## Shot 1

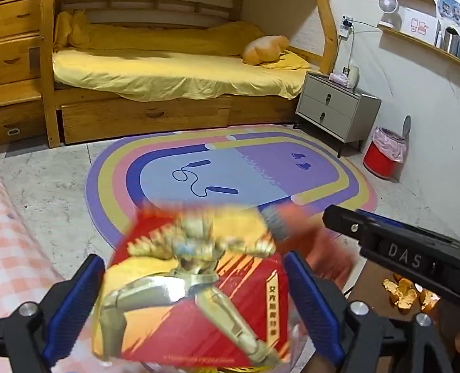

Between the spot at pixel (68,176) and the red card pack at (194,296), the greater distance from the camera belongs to the spot at pixel (68,176).
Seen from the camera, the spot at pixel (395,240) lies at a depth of 10.4 centimetres.
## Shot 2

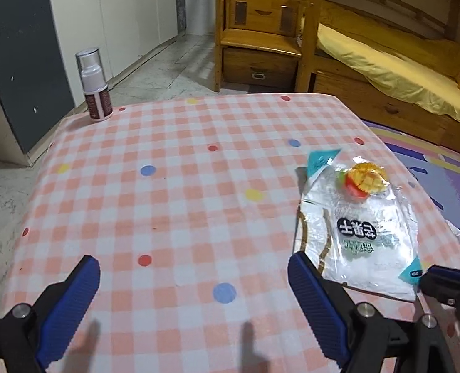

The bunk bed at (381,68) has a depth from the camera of 100.1 centimetres.
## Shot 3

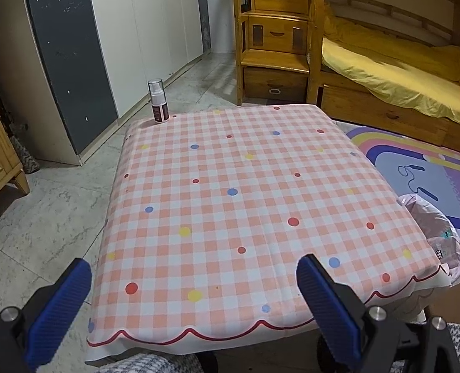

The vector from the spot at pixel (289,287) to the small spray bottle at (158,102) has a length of 43.5 centimetres.
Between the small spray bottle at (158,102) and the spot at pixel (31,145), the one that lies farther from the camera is the spot at pixel (31,145).
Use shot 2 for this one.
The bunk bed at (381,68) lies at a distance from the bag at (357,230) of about 120.2 centimetres.
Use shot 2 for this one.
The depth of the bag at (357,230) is 19.8 centimetres.
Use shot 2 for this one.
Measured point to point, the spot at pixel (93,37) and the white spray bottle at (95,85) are 111.3 centimetres apart.
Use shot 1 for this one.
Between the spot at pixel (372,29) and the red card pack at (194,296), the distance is 206.7 centimetres.
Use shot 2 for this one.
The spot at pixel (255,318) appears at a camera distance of 14.6 centimetres.
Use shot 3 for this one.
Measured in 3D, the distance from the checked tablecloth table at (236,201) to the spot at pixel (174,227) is 9.2 centimetres.
